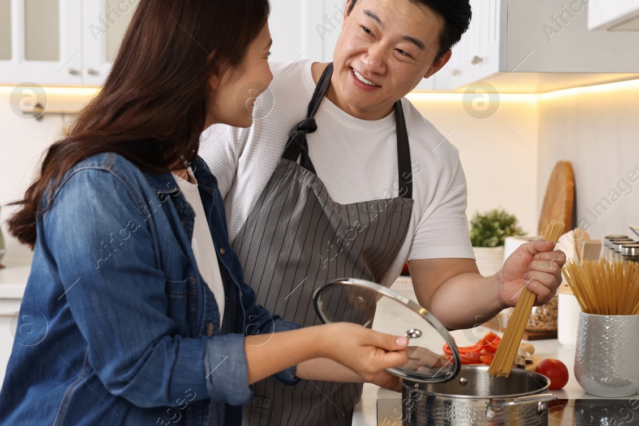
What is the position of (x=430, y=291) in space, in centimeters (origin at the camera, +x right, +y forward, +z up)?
(21, 142, -14)

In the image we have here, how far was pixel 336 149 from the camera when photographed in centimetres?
136

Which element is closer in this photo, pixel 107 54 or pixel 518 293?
pixel 518 293

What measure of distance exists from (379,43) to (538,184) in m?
1.84

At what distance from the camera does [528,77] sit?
1.81 metres

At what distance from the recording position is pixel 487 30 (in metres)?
1.80

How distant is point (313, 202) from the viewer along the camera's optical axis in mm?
1292

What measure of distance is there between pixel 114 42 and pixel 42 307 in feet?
6.09

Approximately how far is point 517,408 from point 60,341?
54cm

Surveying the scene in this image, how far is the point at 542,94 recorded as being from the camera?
284 cm

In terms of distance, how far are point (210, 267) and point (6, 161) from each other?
2.19 m

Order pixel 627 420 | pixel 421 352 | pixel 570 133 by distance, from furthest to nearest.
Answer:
pixel 570 133
pixel 627 420
pixel 421 352

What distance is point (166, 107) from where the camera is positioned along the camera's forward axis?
3.04ft

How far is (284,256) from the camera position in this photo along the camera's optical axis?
1.28 meters

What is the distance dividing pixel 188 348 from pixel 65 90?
2.26m

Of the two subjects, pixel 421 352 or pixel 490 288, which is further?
pixel 490 288

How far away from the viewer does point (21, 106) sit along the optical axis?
2.94 m

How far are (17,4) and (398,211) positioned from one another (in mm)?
1827

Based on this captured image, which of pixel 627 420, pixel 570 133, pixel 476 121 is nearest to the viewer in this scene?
pixel 627 420

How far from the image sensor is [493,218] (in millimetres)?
2537

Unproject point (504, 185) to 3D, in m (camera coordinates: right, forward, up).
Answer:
(0.72, 2.97, 0.11)

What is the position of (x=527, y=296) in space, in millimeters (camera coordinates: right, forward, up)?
(312, 1142, -125)

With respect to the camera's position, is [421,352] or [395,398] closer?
[421,352]
